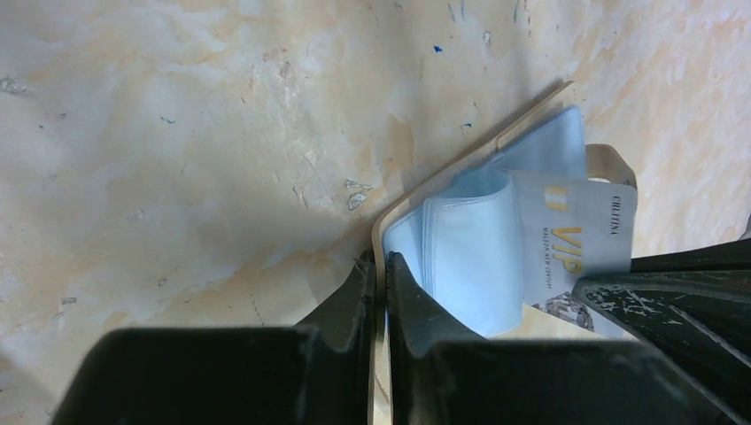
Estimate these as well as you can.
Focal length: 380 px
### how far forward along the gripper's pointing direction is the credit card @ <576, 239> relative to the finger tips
1.1cm

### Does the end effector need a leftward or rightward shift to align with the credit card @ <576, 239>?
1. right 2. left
1. right

